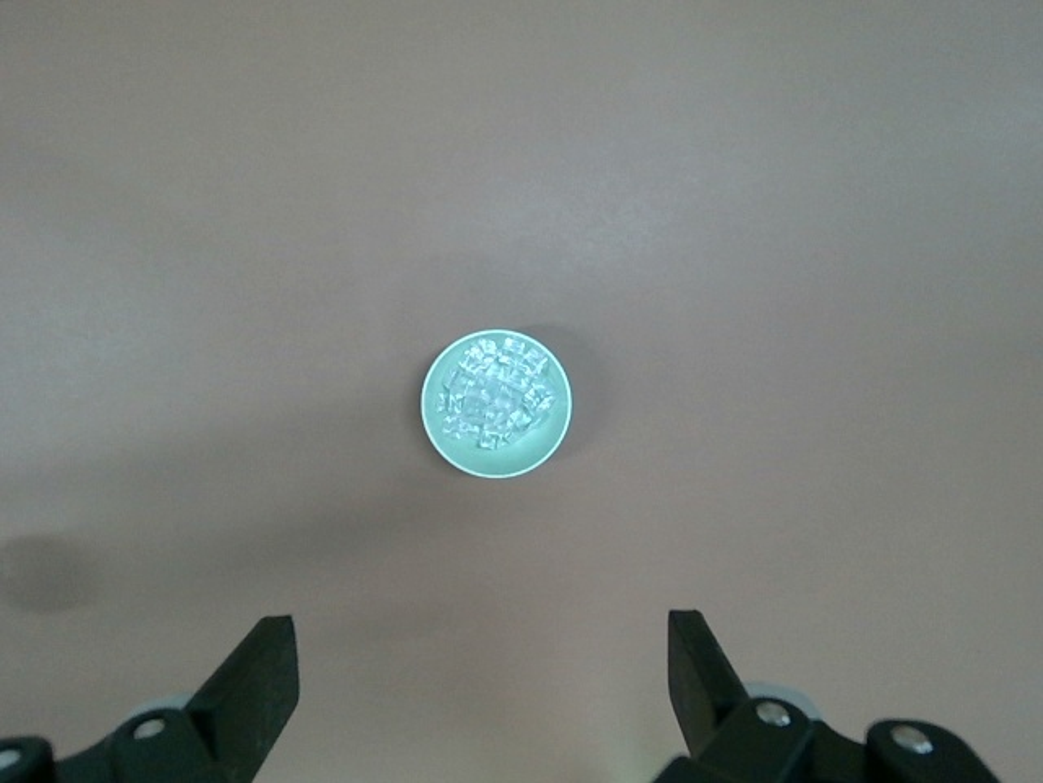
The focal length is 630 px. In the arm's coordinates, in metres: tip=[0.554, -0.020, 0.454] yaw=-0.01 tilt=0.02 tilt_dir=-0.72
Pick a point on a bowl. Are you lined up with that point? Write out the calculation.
Bowl: pixel (497, 406)
Where the gripper would land: (501, 398)
Offset right in the image ≈ -0.003 m
Offset up in the image ≈ -0.008 m
Image right, in the arm's axes = (cos(yaw), sin(yaw)) = (cos(-0.01), sin(-0.01)) = (1.000, -0.010)
Image up, in the arm's axes = (-sin(yaw), cos(yaw)) = (0.010, 1.000)
Move = offset right × image right + offset up × image up = -0.003 × (1.000, -0.010) + (-0.008) × (0.010, 1.000) = (-0.003, -0.008) m
Goal = tip + move = (0.554, -0.020) + (-0.003, -0.008) = (0.551, -0.028) m
Distance to move = √((-0.003)² + (-0.008)²) = 0.009 m
Lined up (within 0.02 m)? 0.009 < 0.02, so yes
